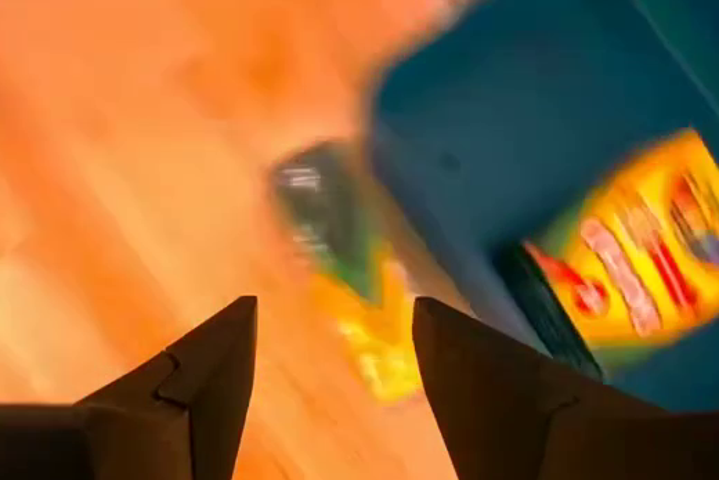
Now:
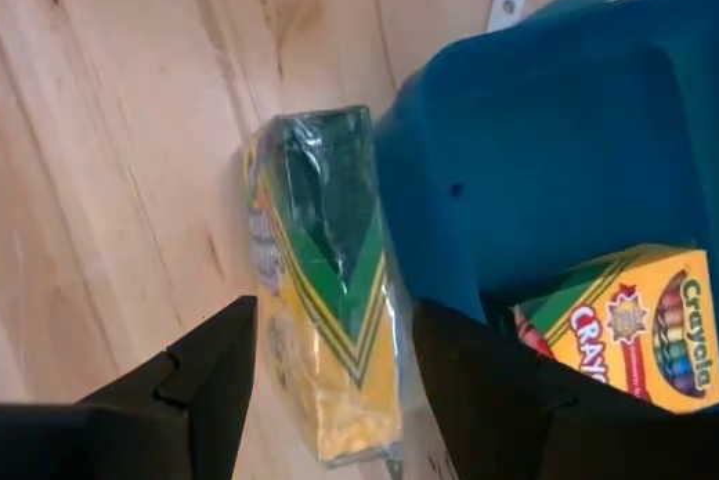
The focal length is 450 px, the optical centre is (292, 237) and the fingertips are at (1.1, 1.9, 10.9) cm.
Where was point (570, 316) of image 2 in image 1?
[580, 235]
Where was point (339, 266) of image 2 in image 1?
[353, 256]
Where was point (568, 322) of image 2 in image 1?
[581, 240]
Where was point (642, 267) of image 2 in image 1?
[637, 175]
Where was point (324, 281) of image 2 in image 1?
[345, 270]
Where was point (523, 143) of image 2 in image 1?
[495, 104]
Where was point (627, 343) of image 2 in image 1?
[648, 246]
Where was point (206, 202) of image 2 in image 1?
[249, 244]
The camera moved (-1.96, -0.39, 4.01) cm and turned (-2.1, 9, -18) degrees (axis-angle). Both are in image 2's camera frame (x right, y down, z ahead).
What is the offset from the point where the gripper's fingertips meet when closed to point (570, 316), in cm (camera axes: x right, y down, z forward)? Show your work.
Match in image 1: (580, 235)
Lens distortion: small
Corrected for the turn = (580, 235) rotated by (2.1, -9, 18) degrees = (480, 291)
Shift in x = 480 - 570 = -90 px
Pixels from centre = 480 - 292 = 188 px
Depth = (focal length * move right - pixels from centre * move ahead) / shift = (450 * (-1.96) - 188 * 4.01) / (-90) = (-882 - 753.88) / (-90) = -1635.88 / (-90) = 18.2 cm
Right of the camera ≈ 11.4 cm
Down from the camera ≈ 3.2 cm
Offset = (right, down, depth) - fingertips = (11.4, 3.2, 18.2) - (1.1, 1.9, 10.9) = (10.3, 1.3, 7.3) cm
Would the fingertips close on that exact spot? no
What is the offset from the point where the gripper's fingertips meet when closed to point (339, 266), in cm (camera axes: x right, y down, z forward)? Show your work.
Match in image 1: (353, 256)
Lens distortion: small
Corrected for the turn = (353, 256) rotated by (2.1, -9, 18) degrees = (277, 246)
Shift in x = 277 - 339 = -62 px
Pixels from centre = 277 - 292 = -15 px
Depth = (focal length * move right - pixels from centre * move ahead) / shift = (450 * (-1.96) - (-15) * 4.01) / (-62) = (-882 - (-60.15)) / (-62) = -821.85 / (-62) = 13.3 cm
Right of the camera = (x - centre x) * depth / focal length = (339 - 292) * 13.3 / 450 = 1.4 cm
Down from the camera = (y - centre y) * depth / focal length = (266 - 237) * 13.3 / 450 = 0.9 cm
Offset = (right, down, depth) - fingertips = (1.4, 0.9, 13.3) - (1.1, 1.9, 10.9) = (0.3, -1.0, 2.4) cm
Would the fingertips close on that exact spot? no
